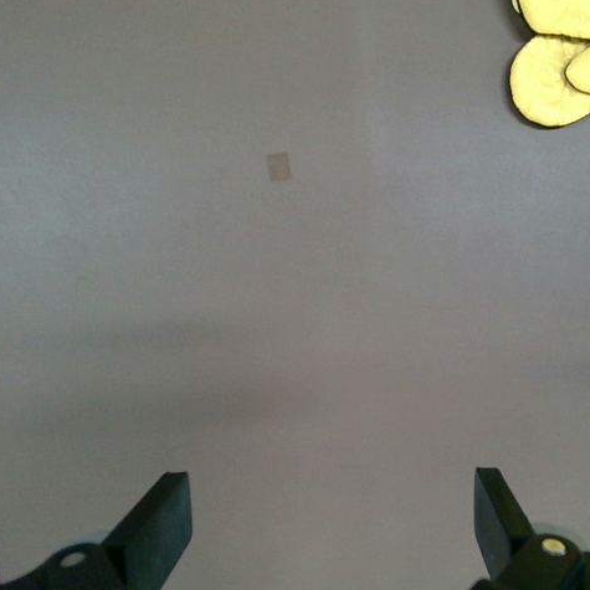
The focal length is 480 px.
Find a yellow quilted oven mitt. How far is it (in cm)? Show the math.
Location: (544, 98)
Opposite edges: (529, 41), (583, 117)
Size in pixels = sqrt((583 - 529)**2 + (117 - 41)**2) = 93 px
Physical size ~ 10.1 cm
Depth = focal length * physical size / size in pixels = 480 * 10.1 / 93 = 52.1 cm
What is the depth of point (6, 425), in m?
0.556
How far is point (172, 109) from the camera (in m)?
0.521
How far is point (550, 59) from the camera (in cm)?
51.7
